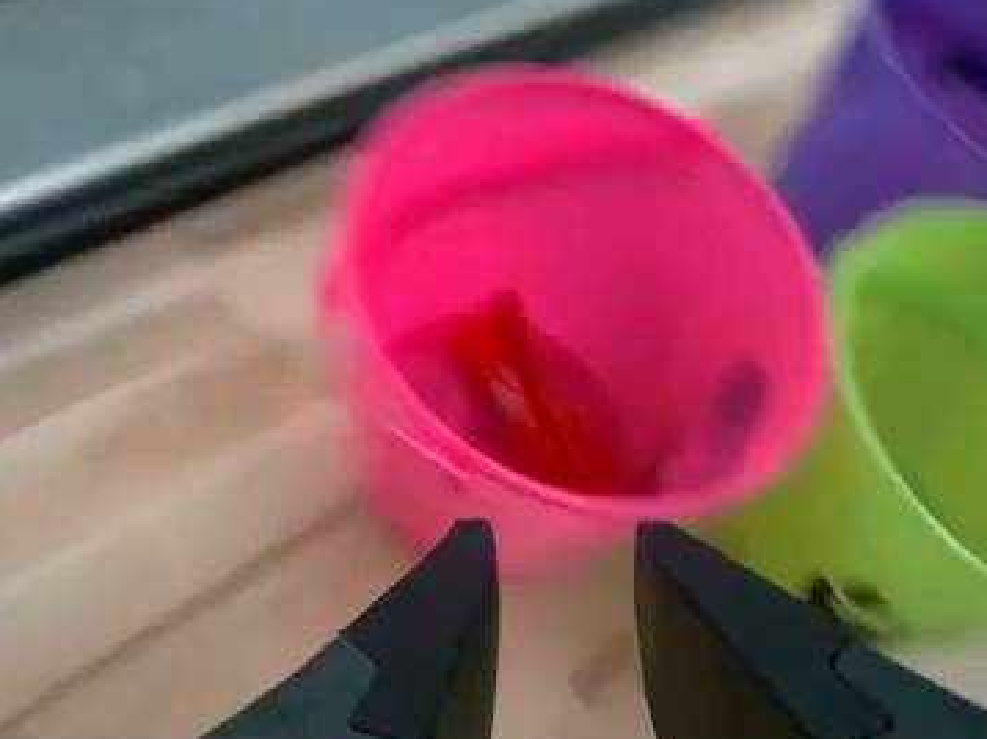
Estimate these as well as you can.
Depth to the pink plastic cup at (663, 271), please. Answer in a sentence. From the viewpoint of this photo, the pink plastic cup at (663, 271) is 0.319 metres away.
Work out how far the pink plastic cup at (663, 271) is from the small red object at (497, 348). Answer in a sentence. The pink plastic cup at (663, 271) and the small red object at (497, 348) are 0.067 metres apart.
